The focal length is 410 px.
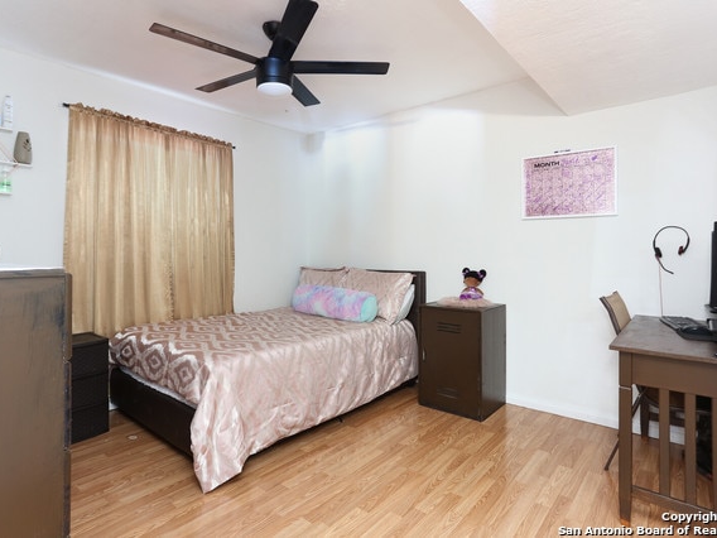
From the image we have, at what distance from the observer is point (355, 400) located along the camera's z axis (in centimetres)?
288

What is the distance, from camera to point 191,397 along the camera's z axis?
2.16 meters

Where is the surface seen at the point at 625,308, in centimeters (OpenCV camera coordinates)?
(165, 25, 254)

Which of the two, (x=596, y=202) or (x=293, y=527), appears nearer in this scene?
(x=293, y=527)

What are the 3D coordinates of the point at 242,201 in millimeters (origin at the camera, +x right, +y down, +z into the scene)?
(-1111, -650, 3929)

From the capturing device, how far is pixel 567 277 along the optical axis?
296cm

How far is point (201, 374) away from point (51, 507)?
1.15m

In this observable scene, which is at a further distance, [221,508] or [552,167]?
[552,167]

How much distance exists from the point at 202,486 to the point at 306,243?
2.93m

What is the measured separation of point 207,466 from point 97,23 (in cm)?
249

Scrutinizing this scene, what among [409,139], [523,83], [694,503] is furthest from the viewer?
[409,139]

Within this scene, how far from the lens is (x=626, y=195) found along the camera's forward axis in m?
2.73

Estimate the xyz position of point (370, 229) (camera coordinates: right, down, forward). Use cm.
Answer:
(12, -39, 405)

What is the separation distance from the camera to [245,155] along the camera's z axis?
3950 millimetres

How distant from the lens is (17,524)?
923 mm

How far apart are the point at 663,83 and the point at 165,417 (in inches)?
136

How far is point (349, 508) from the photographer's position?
6.27ft

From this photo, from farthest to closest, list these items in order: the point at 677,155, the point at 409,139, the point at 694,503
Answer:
the point at 409,139, the point at 677,155, the point at 694,503

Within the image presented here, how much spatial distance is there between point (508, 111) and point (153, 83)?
108 inches

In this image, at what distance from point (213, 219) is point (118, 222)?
0.79 metres

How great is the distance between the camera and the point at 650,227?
2.64 m

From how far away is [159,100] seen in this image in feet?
10.9

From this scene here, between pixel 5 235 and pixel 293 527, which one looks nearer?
pixel 293 527
